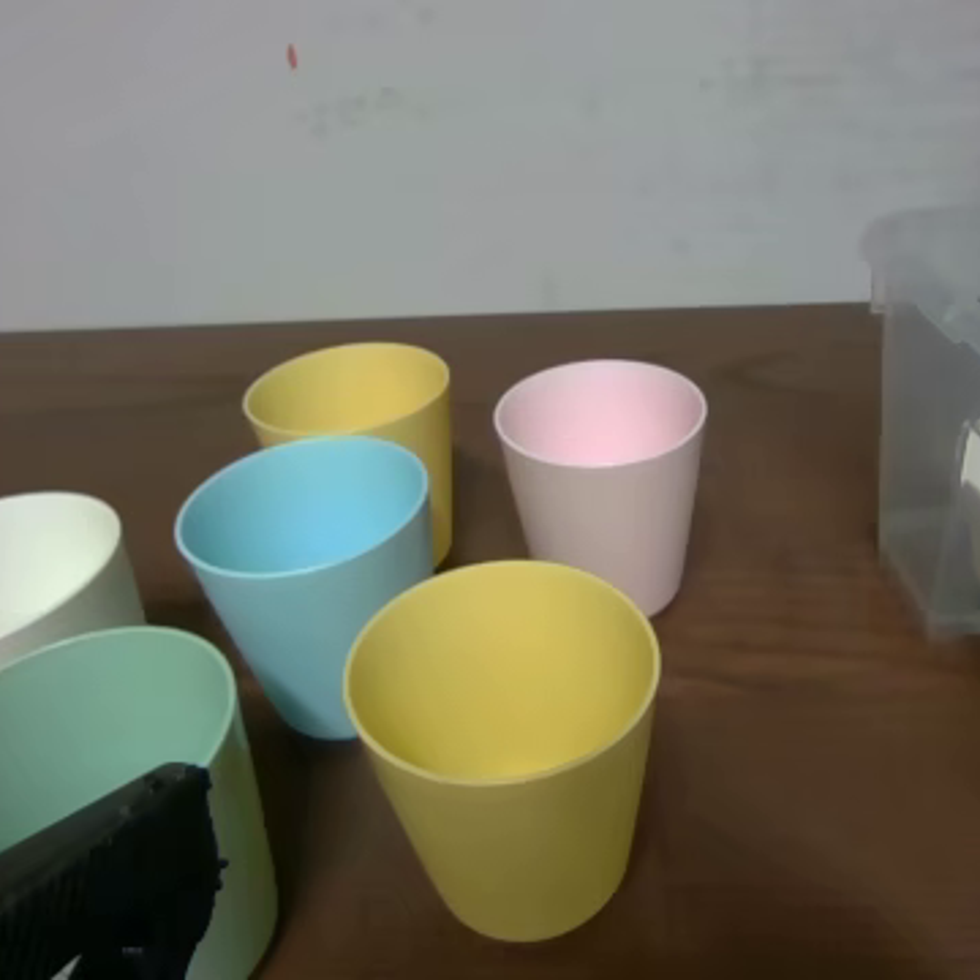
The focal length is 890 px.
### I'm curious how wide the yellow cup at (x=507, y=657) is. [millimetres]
68 mm

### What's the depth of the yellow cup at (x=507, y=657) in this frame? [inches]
9.9 in

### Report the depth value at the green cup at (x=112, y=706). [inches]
9.2 in

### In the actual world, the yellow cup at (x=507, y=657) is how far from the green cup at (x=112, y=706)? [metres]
0.105 m

